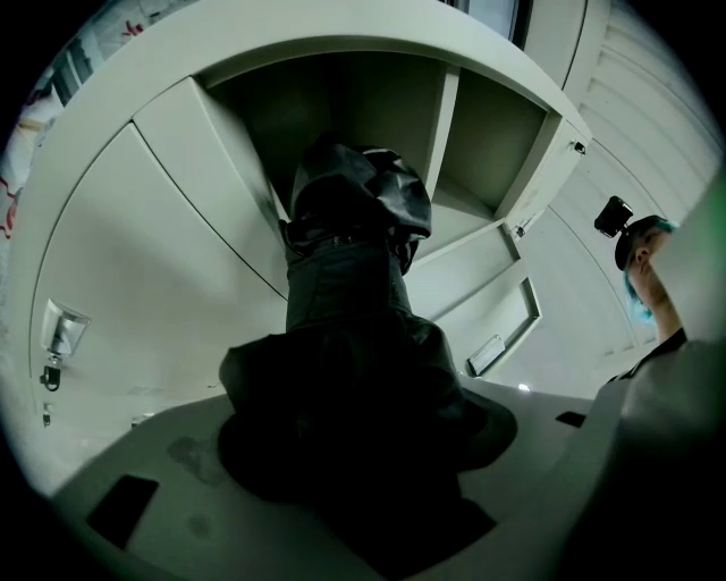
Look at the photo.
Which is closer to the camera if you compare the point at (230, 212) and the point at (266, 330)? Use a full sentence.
Out of the point at (230, 212) and the point at (266, 330), closest to the camera is the point at (230, 212).

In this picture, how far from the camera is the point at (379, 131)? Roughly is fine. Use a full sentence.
Measured from the camera, the point at (379, 131) is 215 millimeters away.

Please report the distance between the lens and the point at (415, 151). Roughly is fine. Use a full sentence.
The point at (415, 151) appears at a camera distance of 181 millimeters.

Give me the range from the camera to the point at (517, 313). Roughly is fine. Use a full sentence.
The distance from the camera to the point at (517, 313) comes out to 299 millimeters.

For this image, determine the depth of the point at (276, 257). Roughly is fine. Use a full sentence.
The distance from the camera to the point at (276, 257) comes out to 128 millimeters.

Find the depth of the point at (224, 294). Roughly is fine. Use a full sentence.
Measured from the camera, the point at (224, 294) is 115 millimeters away.

